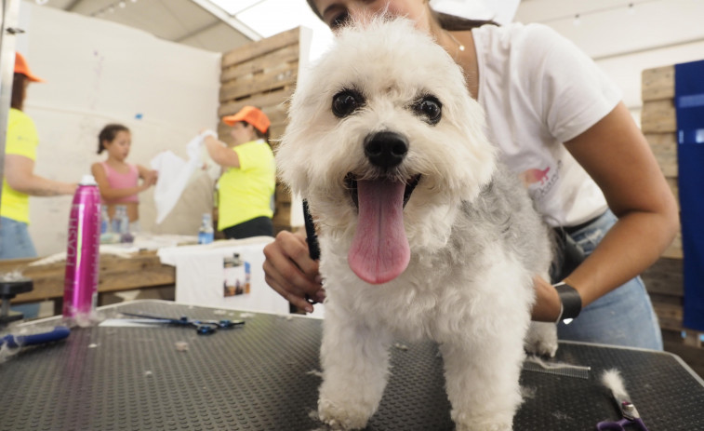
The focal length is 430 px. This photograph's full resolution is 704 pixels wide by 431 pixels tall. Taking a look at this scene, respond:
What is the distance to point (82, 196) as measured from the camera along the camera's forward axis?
3.73 feet

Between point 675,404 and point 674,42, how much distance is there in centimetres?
512

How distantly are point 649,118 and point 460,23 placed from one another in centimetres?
214

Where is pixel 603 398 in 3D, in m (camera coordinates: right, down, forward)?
(0.46, 0.33, 0.77)

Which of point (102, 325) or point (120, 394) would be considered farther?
point (102, 325)

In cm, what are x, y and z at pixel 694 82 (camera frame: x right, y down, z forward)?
(193, -75, 240)

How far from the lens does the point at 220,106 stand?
437 cm

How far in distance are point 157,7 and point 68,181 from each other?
1.70m

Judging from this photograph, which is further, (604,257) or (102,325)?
(102,325)

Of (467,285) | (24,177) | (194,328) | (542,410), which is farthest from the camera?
(24,177)

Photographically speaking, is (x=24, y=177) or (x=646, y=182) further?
(x=24, y=177)

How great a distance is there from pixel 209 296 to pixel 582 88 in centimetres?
223

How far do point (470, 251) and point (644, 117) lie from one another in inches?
104

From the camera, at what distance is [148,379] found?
0.80 meters

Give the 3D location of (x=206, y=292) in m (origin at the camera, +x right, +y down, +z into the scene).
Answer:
(-0.86, 0.46, 2.51)

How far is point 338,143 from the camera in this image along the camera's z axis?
54cm

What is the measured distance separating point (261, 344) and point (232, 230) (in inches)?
89.0

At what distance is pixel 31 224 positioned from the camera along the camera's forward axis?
302cm

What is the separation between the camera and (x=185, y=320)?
1141 millimetres

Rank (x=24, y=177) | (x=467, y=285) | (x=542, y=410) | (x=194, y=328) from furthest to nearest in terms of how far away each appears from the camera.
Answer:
(x=24, y=177) → (x=194, y=328) → (x=542, y=410) → (x=467, y=285)

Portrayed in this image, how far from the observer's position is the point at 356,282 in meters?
0.64

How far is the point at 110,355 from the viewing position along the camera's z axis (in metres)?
0.92

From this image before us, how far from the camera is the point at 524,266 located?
0.74 meters
